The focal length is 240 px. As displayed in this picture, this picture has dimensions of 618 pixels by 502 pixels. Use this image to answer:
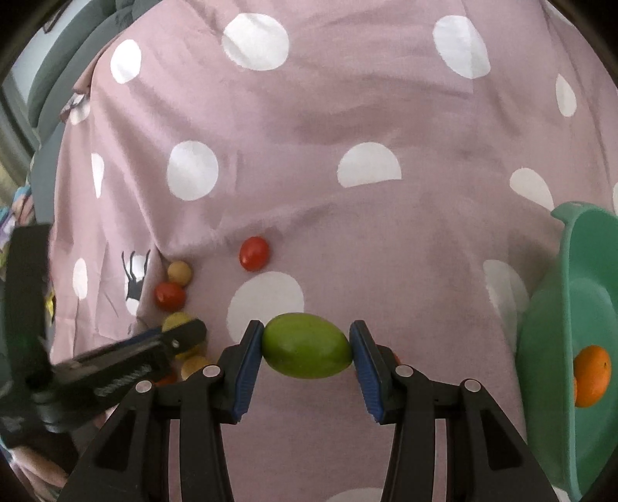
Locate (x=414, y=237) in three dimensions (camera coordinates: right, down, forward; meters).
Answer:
(0.080, -0.021, 0.167)

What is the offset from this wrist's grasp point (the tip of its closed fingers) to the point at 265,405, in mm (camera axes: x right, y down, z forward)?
(-31, 62, 16)

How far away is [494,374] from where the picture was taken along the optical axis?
92 mm

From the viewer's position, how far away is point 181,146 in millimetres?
221

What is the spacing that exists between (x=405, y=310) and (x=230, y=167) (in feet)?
0.732

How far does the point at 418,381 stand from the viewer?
0.069m

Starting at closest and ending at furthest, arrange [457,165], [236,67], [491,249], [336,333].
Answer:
[336,333]
[491,249]
[236,67]
[457,165]

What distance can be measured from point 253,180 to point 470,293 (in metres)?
0.225

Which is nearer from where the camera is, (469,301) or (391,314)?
(469,301)

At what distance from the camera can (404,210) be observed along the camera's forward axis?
0.176 meters

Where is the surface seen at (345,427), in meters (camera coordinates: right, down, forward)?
(0.024, 0.103, 0.124)

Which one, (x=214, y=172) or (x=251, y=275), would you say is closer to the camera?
(x=251, y=275)

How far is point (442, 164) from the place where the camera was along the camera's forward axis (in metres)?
0.210

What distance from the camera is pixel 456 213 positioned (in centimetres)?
15.2

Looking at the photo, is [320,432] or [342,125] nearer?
[320,432]

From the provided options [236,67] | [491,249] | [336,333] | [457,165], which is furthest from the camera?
[457,165]

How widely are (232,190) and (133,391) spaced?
0.222 meters

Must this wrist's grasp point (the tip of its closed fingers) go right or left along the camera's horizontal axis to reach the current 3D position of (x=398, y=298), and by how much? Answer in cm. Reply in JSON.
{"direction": "right", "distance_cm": 6.2}

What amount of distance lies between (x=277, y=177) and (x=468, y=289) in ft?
0.676

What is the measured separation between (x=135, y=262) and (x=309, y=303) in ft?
0.706

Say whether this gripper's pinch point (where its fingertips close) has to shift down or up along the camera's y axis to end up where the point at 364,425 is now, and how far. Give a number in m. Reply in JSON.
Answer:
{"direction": "down", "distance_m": 0.064}

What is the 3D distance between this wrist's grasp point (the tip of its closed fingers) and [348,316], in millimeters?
47

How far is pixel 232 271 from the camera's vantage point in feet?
0.717

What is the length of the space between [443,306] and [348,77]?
208 mm

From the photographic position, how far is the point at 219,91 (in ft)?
0.610

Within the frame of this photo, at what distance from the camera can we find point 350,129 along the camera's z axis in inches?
8.34

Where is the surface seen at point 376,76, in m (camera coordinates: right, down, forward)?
(0.063, -0.173, 0.162)
